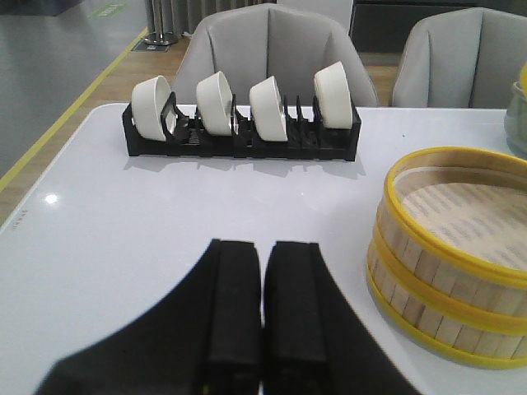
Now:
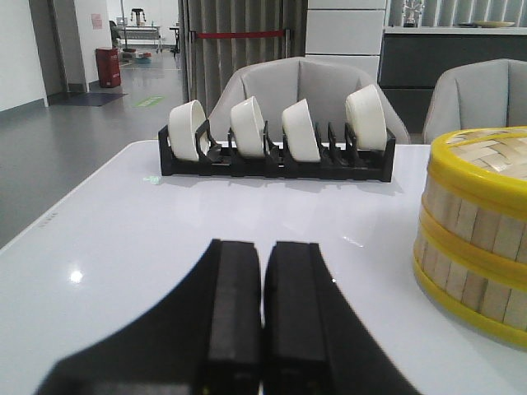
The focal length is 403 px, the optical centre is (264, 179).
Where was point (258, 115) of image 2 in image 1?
[226, 88]
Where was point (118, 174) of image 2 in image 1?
[83, 155]
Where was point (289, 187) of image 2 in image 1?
[257, 169]
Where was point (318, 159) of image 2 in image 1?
[285, 139]
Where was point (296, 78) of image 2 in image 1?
[265, 30]
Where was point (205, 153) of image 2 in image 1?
[172, 131]
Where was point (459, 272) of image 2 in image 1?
[402, 293]
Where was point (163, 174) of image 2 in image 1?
[130, 154]
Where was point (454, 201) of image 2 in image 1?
[403, 235]
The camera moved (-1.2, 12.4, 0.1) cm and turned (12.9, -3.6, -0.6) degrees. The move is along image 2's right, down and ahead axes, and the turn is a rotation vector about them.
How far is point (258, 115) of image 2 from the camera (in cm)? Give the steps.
Match in image 1: (226, 88)
Lens distortion: small
Corrected for the turn = (226, 88) rotated by (-12.9, 3.6, 0.6) degrees = (253, 180)
Disparity in y = 180 - 115 = 65 px
Pixels from centre = 180 - 179 = 1 px
Depth = (focal length × move down - pixels from centre × move ahead) / disparity = (403 × 12.4 - 1 × 0.1) / 65 = (4997.2 - 0.1) / 65 = 4997.1 / 65 = 76.9 cm
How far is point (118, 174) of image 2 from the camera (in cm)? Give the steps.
Match in image 1: (83, 155)
Lens distortion: small
Corrected for the turn = (83, 155) rotated by (-12.9, 3.6, 0.6) degrees = (111, 244)
Disparity in y = 244 - 174 = 70 px
Pixels from centre = 244 - 179 = 65 px
Depth = (focal length × move down - pixels from centre × move ahead) / disparity = (403 × 12.4 - 65 × 0.1) / 70 = (4997.2 - 6.5) / 70 = 4990.7 / 70 = 71.3 cm
